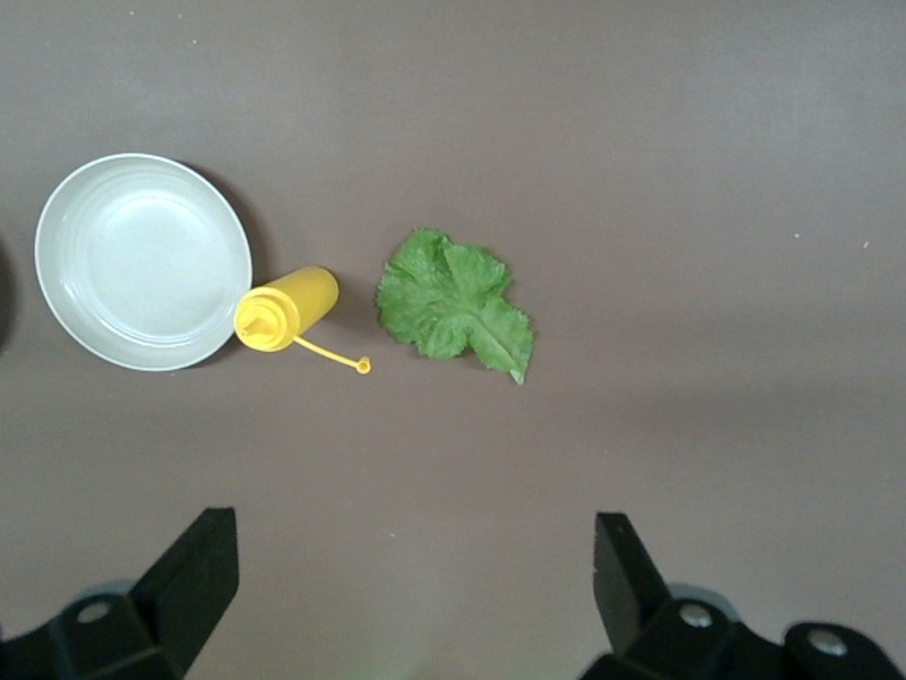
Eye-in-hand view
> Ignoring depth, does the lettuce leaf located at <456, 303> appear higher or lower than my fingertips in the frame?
Higher
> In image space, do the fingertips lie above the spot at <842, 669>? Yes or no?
Yes
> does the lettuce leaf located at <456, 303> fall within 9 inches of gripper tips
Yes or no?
No
